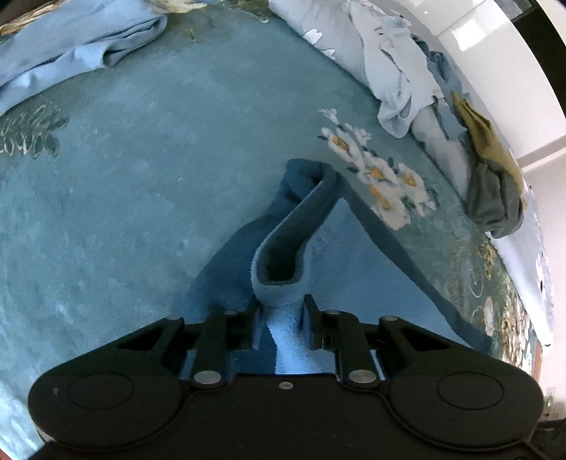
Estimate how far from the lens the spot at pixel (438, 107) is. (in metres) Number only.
0.392
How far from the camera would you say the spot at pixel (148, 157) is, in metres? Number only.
0.201
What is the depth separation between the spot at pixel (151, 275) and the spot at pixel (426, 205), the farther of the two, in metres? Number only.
0.209
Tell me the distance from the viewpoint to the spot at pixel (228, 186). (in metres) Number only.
0.232
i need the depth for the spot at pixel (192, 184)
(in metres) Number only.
0.215
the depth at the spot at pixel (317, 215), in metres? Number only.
0.192
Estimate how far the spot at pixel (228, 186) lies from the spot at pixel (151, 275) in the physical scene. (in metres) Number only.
0.104
